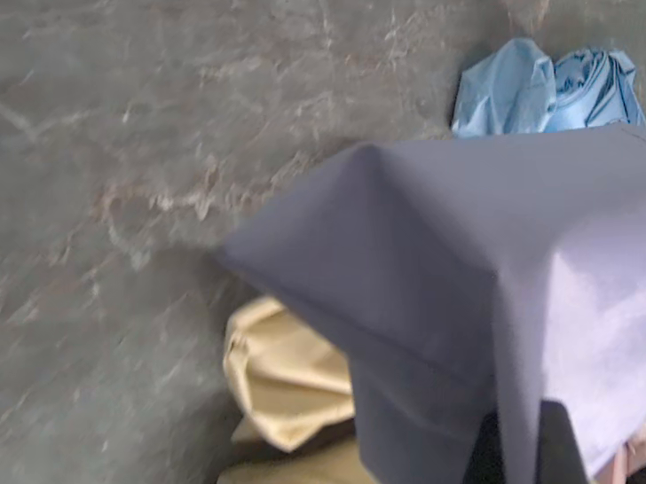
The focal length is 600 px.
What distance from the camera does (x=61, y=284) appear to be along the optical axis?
0.742ft

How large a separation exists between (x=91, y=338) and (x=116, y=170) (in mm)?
51

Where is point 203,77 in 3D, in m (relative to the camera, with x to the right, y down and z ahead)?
(-0.042, -0.058, 0.238)

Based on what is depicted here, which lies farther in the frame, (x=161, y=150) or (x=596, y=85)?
(x=596, y=85)

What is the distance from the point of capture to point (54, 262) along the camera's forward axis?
0.22 metres

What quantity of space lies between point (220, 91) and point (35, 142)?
59 millimetres

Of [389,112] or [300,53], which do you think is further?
[389,112]

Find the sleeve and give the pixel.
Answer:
[530, 258]

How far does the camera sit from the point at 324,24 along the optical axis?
10.37 inches

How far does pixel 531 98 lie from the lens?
29.3cm

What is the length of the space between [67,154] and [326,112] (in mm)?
97

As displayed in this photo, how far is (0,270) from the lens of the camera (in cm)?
21.6

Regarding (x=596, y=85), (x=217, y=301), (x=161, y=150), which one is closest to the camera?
(x=161, y=150)

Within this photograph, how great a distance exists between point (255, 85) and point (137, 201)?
5.8cm

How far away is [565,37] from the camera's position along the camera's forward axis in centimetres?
38.0

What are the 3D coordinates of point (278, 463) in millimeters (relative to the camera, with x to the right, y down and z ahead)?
(-12, 79, 272)

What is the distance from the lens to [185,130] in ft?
0.78

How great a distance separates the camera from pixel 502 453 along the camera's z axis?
0.08 m
